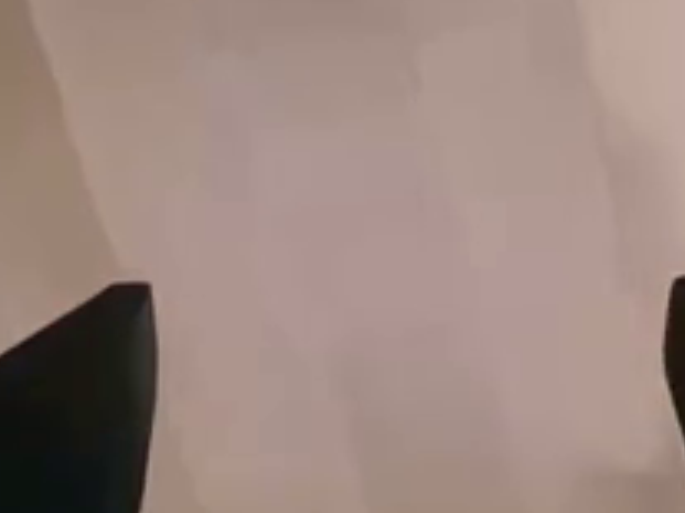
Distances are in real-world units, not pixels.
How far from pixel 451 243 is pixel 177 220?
78 millimetres

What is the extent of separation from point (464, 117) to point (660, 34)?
6.0cm

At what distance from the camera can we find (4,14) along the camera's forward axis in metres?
0.273

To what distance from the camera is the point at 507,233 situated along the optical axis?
0.312 m

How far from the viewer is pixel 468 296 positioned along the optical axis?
316 millimetres

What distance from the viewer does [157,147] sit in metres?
0.289

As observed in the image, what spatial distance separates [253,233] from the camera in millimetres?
301

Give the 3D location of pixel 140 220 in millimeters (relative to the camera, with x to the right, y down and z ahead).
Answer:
(-56, -10, 295)

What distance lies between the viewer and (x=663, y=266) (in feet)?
1.057

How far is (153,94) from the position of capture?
28.5 cm

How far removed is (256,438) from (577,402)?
3.83 inches

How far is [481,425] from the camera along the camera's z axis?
33.0cm

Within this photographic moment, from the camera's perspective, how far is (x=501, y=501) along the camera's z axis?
1.111 feet

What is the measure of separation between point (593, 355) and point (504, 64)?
0.307 ft

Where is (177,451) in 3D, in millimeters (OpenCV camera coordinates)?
(-48, 56, 318)

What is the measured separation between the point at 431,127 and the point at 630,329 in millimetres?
88

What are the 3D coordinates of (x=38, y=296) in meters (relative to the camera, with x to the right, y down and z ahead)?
(-0.084, 0.011, 0.297)
